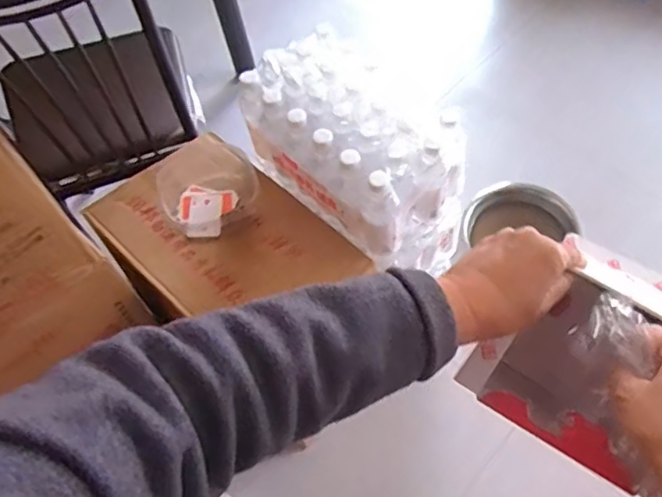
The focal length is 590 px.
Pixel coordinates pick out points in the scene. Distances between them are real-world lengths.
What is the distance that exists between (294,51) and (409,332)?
85.1 centimetres

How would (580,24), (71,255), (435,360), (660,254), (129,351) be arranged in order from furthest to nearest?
(580,24) → (660,254) → (71,255) → (435,360) → (129,351)

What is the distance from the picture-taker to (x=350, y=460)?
1.350 metres

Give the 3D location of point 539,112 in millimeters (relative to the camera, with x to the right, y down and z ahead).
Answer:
(733, -478, 1997)

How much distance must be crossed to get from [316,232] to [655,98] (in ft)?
5.347

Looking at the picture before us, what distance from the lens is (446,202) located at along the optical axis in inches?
42.81

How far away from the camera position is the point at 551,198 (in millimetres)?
1541

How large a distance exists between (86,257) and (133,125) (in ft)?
1.771

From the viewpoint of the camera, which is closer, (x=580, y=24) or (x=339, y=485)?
(x=339, y=485)

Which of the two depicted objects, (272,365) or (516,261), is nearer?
(272,365)

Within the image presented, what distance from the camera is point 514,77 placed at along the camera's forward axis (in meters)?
2.063

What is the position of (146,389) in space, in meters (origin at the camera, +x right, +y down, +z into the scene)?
(-0.089, 0.070, 0.313)

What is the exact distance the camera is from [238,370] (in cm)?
33.2

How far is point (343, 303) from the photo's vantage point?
1.209ft

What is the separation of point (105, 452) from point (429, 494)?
1167 mm

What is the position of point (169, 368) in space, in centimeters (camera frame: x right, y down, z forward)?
(-8.2, 6.3, 32.8)

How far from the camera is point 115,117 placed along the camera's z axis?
1.355 metres

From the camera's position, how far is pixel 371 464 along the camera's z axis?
1.346 meters

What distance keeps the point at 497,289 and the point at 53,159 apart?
127.8cm

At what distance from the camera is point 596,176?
1884 mm

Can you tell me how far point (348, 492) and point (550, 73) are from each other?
1596 millimetres

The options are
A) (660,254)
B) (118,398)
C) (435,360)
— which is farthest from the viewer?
(660,254)

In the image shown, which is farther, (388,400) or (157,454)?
(388,400)
